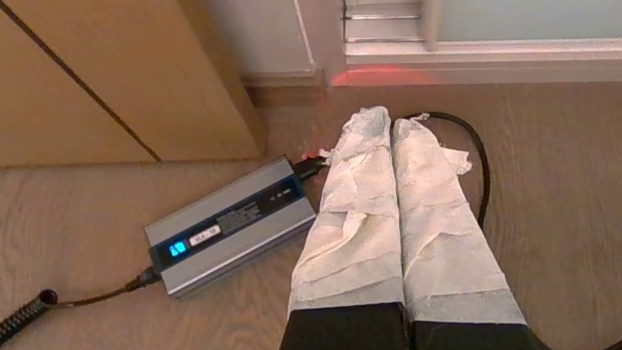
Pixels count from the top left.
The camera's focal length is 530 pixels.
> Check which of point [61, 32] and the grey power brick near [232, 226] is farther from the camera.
grey power brick near [232, 226]
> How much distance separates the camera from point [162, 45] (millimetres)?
538
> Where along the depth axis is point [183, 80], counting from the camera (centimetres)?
59.7
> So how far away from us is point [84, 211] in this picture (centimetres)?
82.9
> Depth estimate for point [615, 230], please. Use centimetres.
70.5
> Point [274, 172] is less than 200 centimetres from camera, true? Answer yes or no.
Yes.
